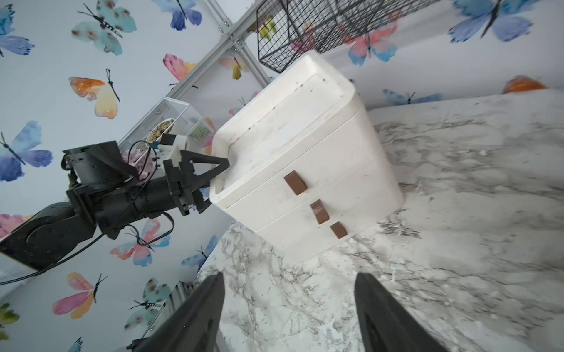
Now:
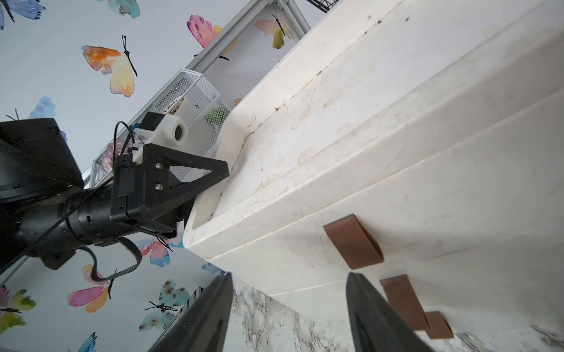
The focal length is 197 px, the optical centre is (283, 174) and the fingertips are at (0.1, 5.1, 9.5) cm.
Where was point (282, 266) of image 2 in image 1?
[263, 206]
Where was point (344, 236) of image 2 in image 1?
[292, 181]
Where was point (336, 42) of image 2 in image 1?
[281, 93]
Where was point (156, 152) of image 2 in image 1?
[188, 154]
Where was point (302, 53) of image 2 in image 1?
[263, 98]
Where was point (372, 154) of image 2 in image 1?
[300, 144]
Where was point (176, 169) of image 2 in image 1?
[196, 165]
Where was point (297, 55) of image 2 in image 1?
[260, 99]
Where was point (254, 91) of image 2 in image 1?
[234, 118]
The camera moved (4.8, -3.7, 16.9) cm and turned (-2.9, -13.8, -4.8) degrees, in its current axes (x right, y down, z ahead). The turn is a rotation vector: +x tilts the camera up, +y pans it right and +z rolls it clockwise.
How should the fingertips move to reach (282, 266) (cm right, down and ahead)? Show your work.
Match in image 1: (263, 206)
Lens distortion: small
Without the rotation = (263, 206) rotated by (2.9, 13.8, 4.8) degrees = (308, 196)
Disparity in y = 196 - 266 = -70 px
Pixels from centre = 196 - 174 = 22 px
Depth = (focal length * move down - pixels from centre * move ahead) / disparity = (197 * (-3.7) - 22 * 16.9) / (-70) = (-728.9 - 371.8) / (-70) = -1100.7 / (-70) = 15.7 cm
Right of the camera: about 0.0 cm
Down from the camera: about 6.8 cm
Offset = (right, down, depth) - fingertips = (0.0, 6.8, 15.7) - (0.1, 5.1, 9.5) = (-0.1, 1.7, 6.2) cm
Between the fingers? no
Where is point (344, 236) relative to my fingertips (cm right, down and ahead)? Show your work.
Match in image 1: (292, 181)
Lens distortion: small
Without the rotation = (292, 181) rotated by (2.9, 13.8, 4.8) degrees = (341, 174)
Disparity in y = 174 - 236 = -62 px
Pixels from centre = 174 - 174 = 0 px
Depth = (focal length * move down - pixels from centre * move ahead) / disparity = (197 * (-3.7) - 0 * 16.9) / (-62) = (-728.9 - 0) / (-62) = -728.9 / (-62) = 11.8 cm
Right of the camera: about 3.7 cm
Down from the camera: about 3.5 cm
Offset = (right, down, depth) - fingertips = (3.7, 3.5, 11.8) - (0.1, 5.1, 9.5) = (3.6, -1.6, 2.3) cm
Between the fingers? no
